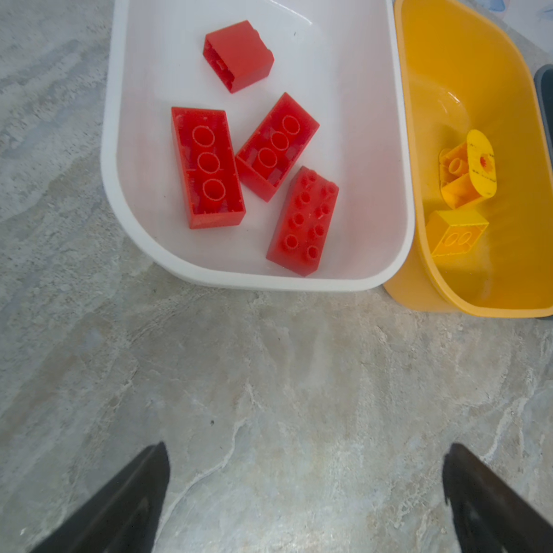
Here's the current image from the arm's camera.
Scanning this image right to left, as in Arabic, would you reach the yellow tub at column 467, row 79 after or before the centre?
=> before
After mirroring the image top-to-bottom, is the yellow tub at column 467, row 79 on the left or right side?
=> right
